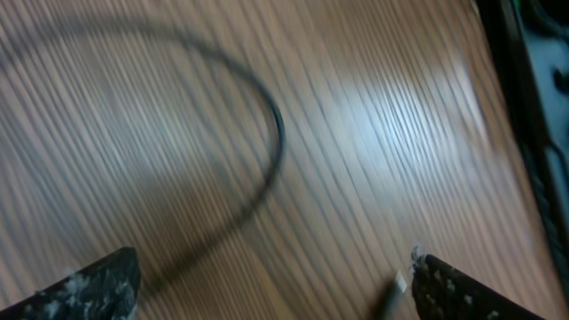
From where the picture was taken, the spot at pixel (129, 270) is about 0.09 m away.
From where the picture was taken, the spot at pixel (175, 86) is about 0.17 m away.
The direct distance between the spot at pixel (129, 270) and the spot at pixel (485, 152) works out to 0.23 m.
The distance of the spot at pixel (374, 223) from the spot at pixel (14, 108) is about 0.22 m.
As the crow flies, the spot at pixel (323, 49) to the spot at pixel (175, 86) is 0.09 m.
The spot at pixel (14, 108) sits 0.15 m from the camera.
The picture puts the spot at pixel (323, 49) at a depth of 0.19 m.
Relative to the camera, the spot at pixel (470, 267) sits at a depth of 0.23 m.
